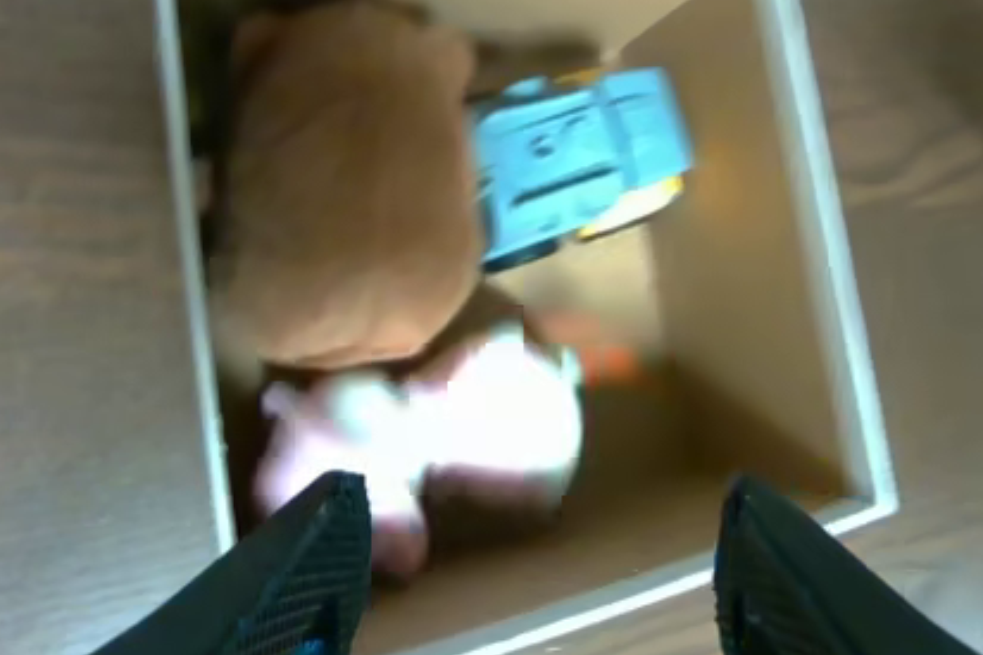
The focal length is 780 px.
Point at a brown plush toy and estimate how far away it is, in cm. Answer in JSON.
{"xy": [346, 263], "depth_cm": 19.6}
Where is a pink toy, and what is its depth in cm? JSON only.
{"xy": [472, 432], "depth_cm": 23.8}
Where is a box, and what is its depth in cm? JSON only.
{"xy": [722, 287], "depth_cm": 28.3}
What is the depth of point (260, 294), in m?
0.196
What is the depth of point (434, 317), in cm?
21.7
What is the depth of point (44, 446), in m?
0.232
